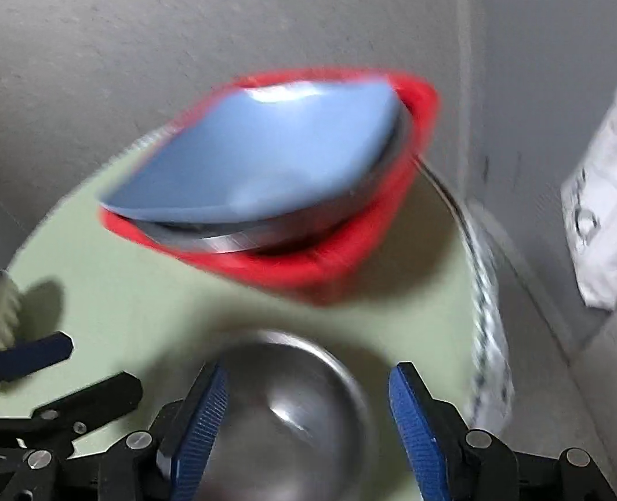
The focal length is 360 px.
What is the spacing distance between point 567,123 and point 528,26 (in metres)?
0.309

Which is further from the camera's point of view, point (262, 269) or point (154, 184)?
point (154, 184)

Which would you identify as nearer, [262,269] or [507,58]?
[262,269]

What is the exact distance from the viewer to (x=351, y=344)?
0.667 ft

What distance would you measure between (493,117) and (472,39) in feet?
0.993

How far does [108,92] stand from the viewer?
91.4cm

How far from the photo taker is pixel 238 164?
253 mm

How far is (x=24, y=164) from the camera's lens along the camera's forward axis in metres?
0.954

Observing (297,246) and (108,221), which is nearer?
(297,246)

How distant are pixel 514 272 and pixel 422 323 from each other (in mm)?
1278

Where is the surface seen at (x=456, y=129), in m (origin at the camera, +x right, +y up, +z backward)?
(0.594, 0.503, -1.309)

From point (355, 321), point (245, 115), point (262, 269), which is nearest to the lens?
point (262, 269)

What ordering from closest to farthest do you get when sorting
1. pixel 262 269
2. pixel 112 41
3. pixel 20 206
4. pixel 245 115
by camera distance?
pixel 262 269, pixel 245 115, pixel 112 41, pixel 20 206

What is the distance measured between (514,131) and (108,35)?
133.0 cm

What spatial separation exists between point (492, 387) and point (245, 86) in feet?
0.950

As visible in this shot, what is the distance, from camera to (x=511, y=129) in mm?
1056

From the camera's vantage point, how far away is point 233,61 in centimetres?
97.0

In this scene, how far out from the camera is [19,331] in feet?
0.963

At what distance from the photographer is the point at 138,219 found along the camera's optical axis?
0.630 feet

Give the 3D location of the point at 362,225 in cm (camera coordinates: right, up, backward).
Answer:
(2.5, 1.2, -16.5)

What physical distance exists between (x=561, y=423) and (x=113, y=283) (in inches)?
47.41

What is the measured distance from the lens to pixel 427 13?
0.948 metres

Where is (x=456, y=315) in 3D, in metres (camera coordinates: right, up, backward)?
(0.085, -0.036, -0.191)
